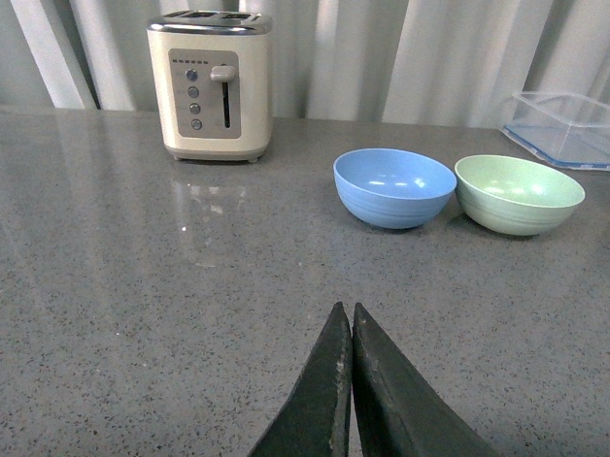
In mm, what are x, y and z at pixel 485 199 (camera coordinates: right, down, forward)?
(185, -30, 395)

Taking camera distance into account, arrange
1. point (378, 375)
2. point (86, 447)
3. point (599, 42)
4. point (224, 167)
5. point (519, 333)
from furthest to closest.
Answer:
point (599, 42) → point (224, 167) → point (519, 333) → point (86, 447) → point (378, 375)

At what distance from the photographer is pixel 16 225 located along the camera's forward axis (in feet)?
1.33

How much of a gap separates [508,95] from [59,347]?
80.4 centimetres

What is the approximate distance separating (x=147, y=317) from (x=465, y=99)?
70.9 centimetres

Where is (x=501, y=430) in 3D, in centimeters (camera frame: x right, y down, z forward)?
(12.1, 12.4, 23.3)

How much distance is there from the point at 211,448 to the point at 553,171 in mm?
462

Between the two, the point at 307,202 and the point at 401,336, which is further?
the point at 307,202

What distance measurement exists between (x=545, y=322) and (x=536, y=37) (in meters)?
0.59

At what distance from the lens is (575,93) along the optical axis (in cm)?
73.2

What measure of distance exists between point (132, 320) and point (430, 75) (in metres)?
0.67

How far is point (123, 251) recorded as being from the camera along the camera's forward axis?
0.37 metres

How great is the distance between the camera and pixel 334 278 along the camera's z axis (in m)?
0.35

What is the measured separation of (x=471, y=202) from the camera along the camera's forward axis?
0.41 meters

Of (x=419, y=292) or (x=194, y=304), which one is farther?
(x=419, y=292)

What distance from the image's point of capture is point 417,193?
18.40 inches

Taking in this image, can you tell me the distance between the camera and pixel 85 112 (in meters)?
0.76

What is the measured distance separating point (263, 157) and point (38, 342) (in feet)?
1.28

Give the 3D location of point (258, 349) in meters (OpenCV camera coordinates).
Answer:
(-0.033, 0.087, 0.277)

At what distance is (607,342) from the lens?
0.30 m

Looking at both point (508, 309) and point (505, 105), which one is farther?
point (505, 105)

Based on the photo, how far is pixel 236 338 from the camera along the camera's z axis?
0.28 metres

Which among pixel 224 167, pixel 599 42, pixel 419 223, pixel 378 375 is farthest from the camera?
pixel 599 42
